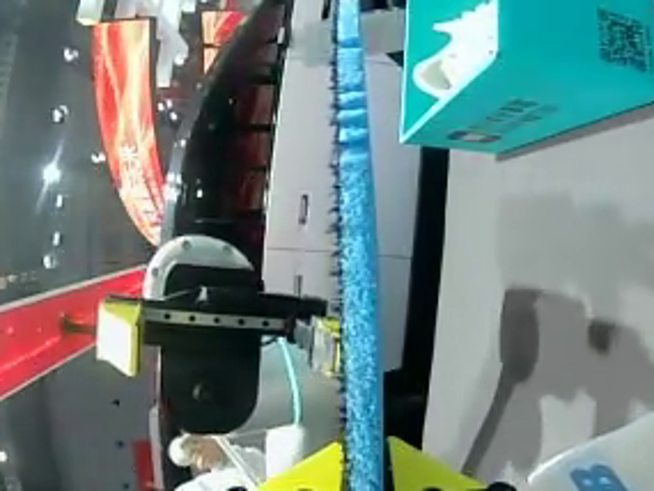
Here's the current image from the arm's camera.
Q1. Tell me the distance from the camera to point x=83, y=205. In feet, please. Number only.
A1. 20.2

Q2. For this photo, is point x=453, y=118 or point x=106, y=33 closer to the camera?
A2. point x=453, y=118

Q3. Which has the larger distance to the camera, point x=129, y=404 or point x=253, y=196?
A3. point x=129, y=404

